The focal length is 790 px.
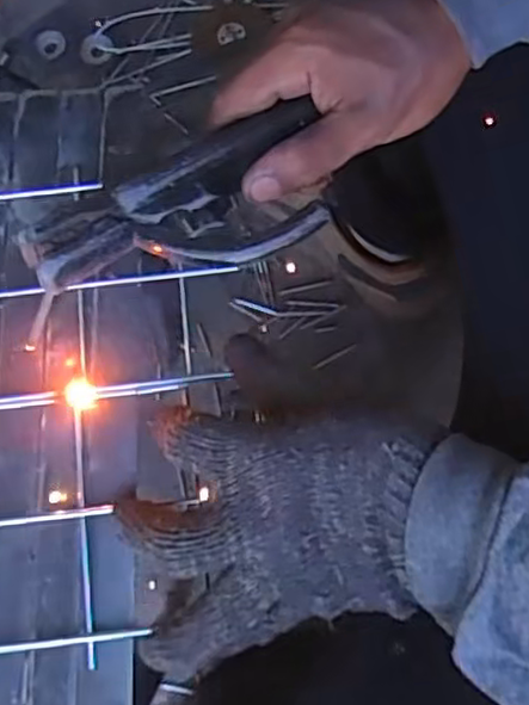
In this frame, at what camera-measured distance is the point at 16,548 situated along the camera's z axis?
1.316 feet

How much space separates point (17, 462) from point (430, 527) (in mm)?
205

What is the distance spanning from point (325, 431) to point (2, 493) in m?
0.168

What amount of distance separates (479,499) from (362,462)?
48 millimetres

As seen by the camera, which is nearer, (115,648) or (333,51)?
(333,51)

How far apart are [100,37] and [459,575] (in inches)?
28.50

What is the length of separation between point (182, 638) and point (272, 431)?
0.343 feet

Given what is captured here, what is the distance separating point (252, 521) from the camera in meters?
0.346

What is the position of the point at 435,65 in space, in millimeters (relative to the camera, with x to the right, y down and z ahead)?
(76, -128, 339)

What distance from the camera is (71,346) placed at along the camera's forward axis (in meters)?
0.421

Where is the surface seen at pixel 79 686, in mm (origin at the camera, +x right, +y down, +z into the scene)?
(-86, 151, 389)

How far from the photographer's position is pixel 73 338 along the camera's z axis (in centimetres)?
42.1

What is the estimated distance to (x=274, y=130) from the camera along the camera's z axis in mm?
352

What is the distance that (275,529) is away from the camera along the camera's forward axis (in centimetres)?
34.5

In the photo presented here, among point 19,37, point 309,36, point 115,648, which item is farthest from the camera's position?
point 19,37

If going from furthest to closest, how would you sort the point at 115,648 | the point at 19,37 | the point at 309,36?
1. the point at 19,37
2. the point at 115,648
3. the point at 309,36

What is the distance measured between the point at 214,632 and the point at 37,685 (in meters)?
0.091

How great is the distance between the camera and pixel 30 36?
852 millimetres

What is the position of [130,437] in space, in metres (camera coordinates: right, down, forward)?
(-0.068, 0.041, 0.406)

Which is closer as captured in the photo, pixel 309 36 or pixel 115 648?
pixel 309 36

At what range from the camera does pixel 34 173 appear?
1.383 ft

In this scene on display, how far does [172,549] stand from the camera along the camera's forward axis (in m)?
0.347

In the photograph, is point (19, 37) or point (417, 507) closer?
point (417, 507)
